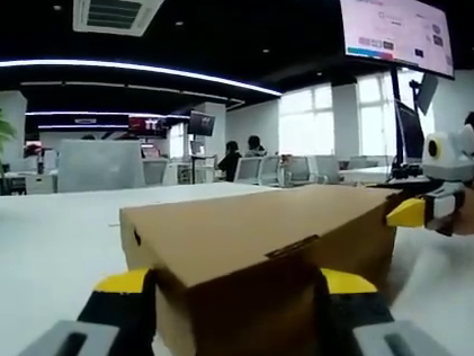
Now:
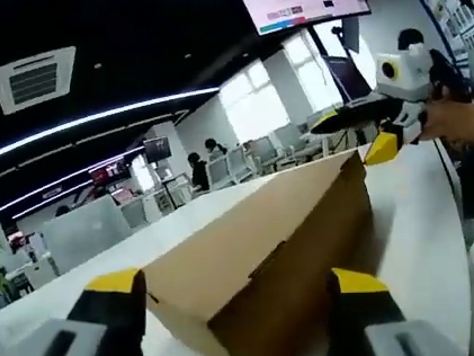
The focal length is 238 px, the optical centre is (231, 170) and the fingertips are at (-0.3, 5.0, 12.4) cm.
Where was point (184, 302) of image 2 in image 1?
[169, 253]
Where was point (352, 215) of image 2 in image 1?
[376, 253]
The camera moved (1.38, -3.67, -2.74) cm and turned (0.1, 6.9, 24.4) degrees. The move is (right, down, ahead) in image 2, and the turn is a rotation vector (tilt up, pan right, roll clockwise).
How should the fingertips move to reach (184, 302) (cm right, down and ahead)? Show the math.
Same point in image 1: (169, 253)
Lens distortion: too large to triangulate
Depth by eye ≈ 14.1 cm
Right of the camera ≈ -3.2 cm
Down from the camera ≈ 9.0 cm
Offset = (right, down, depth) − fingertips = (-3.2, 9.0, 14.1) − (-0.3, 5.0, 12.4) = (-2.9, 4.0, 1.7) cm
Between the fingers? no
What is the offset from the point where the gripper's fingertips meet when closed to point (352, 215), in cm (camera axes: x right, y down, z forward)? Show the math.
Same point in image 1: (376, 253)
Lens distortion: too large to triangulate
Depth by eye ≈ 26.0 cm
Right of the camera ≈ 14.8 cm
Down from the camera ≈ 5.6 cm
Offset = (right, down, depth) − fingertips = (14.8, 5.6, 26.0) − (-0.3, 5.0, 12.4) = (15.1, 0.6, 13.6) cm
Between the fingers? no
